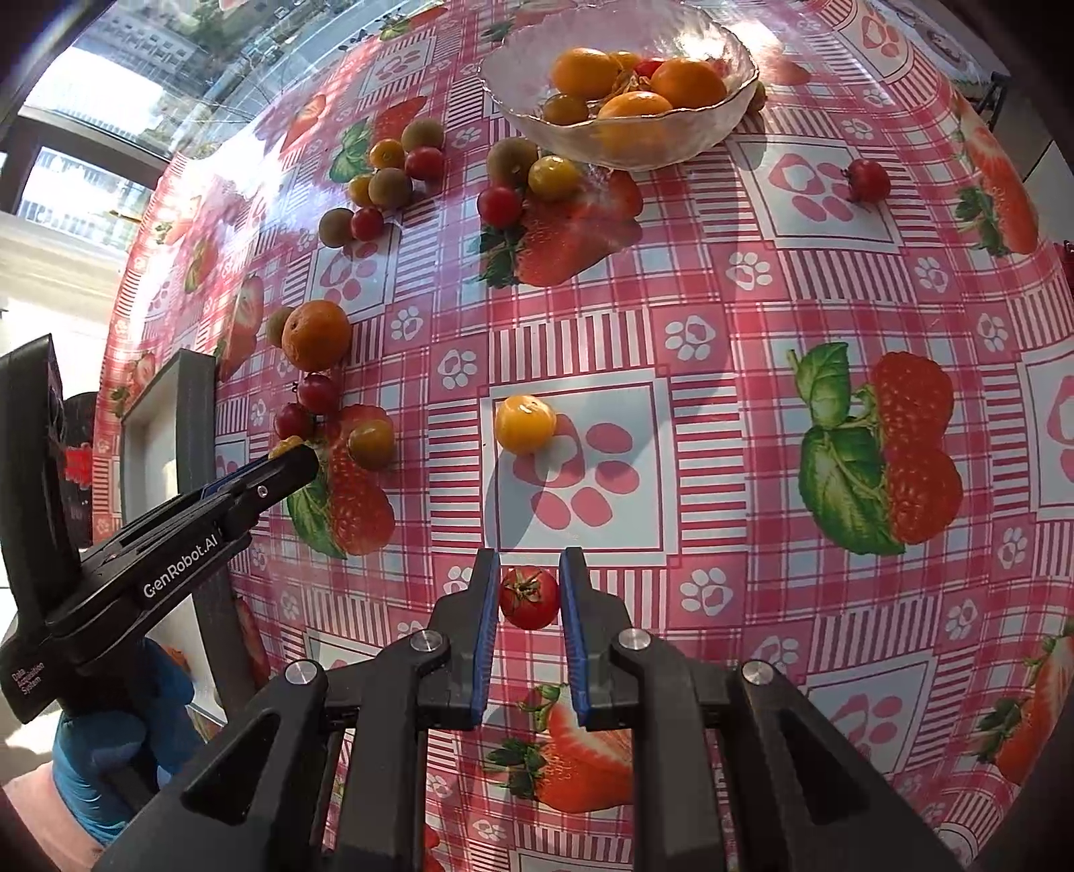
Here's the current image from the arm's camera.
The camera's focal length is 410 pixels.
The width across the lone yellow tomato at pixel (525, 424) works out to 0.023m.
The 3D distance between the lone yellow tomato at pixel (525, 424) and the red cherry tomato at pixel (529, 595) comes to 0.061m.
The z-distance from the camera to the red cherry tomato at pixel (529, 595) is 0.115m.
